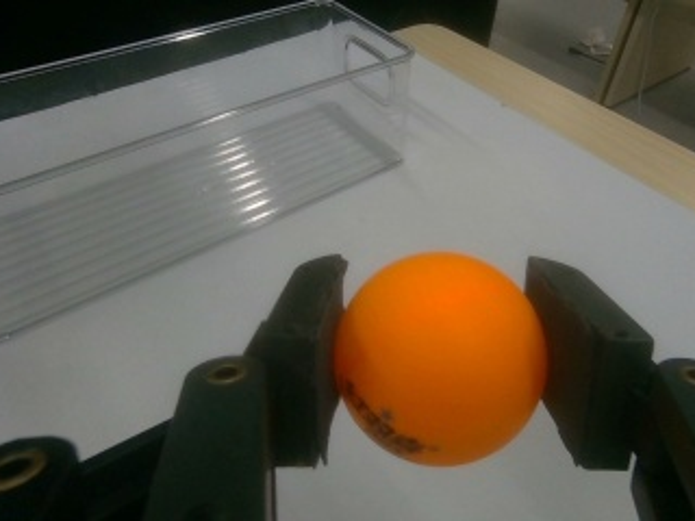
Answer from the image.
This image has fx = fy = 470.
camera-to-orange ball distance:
7.3 centimetres
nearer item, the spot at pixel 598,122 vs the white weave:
No white weave visible
